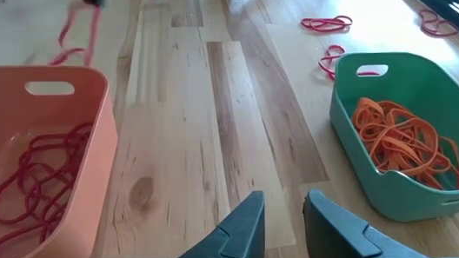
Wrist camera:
forward reach from the jaw tips to the teal-green basket seen at column 430, row 137 ... 13.7 centimetres
the orange basket seen at column 37, row 162 forward distance from tips along the tool axis ... 10.6 centimetres
sideways move to the teal-green basket seen at column 430, row 137 ... right by 13.5 centimetres
hand lateral shift for the orange basket seen at column 37, row 162 ... left by 18.5 centimetres
